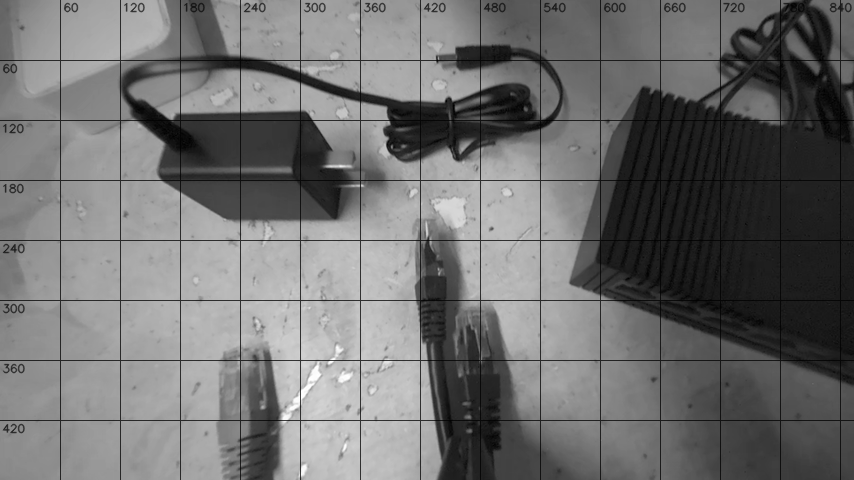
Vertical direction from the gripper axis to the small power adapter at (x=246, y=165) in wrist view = up
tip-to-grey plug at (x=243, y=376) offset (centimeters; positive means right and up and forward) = [-7.8, 0.4, 2.6]
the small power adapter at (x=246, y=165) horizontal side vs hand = left
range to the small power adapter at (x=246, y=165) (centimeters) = 10.8
